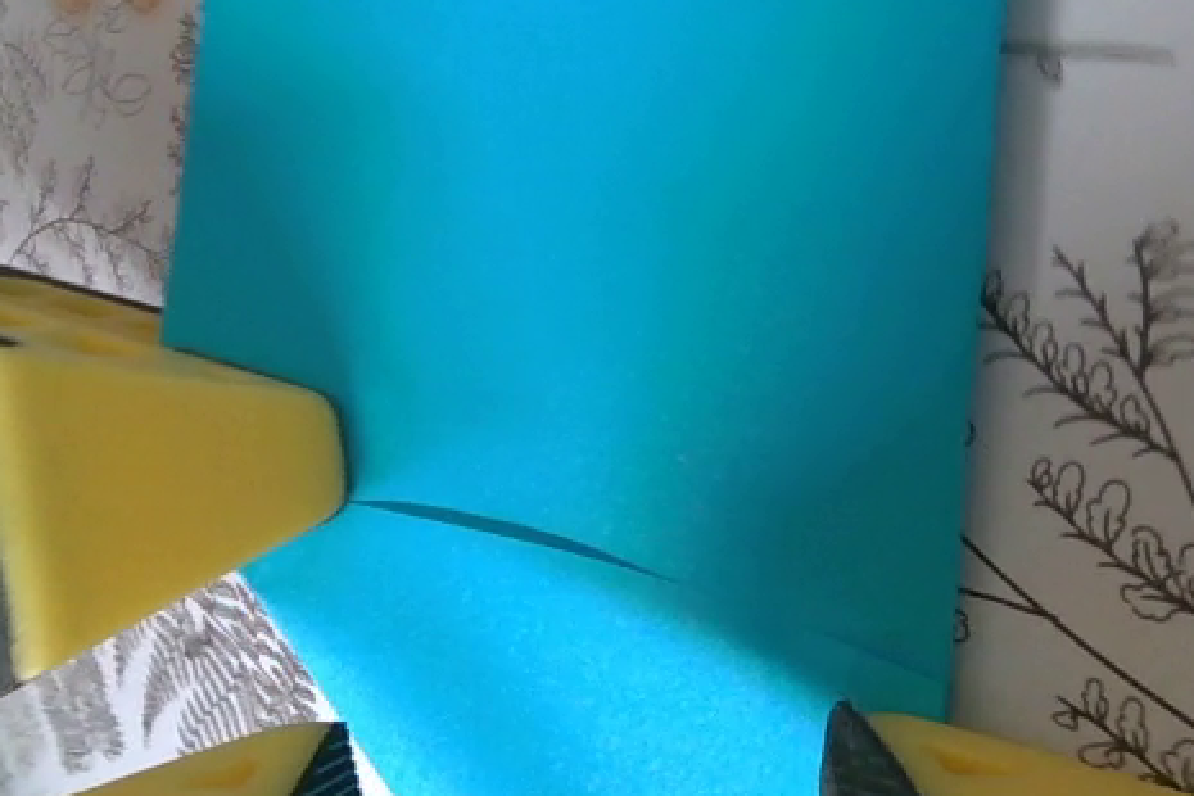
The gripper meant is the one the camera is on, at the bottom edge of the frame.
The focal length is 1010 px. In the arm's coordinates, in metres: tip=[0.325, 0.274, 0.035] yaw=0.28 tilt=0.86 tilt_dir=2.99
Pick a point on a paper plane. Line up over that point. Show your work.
Paper plane: pixel (602, 152)
Spot straight below the gripper: (721, 702)
Error right in the picture ≈ -0.014 m
Error up in the picture ≈ 0.058 m
Picture right, in the arm's axes = (cos(yaw), sin(yaw)) = (cos(0.28), sin(0.28)) = (0.961, 0.276)
Picture up, in the arm's axes = (-sin(yaw), cos(yaw)) = (-0.276, 0.961)
Move = error right × picture right + error up × picture up = -0.014 × (0.961, 0.276) + 0.058 × (-0.276, 0.961) = (-0.029, 0.052) m
New position = tip + move = (0.325, 0.274) + (-0.029, 0.052) = (0.296, 0.326) m
Distance to move = √((-0.029)² + 0.052²) = 0.060 m
Lined up already (within 0.02 m)? 0.060 ≥ 0.02, so no
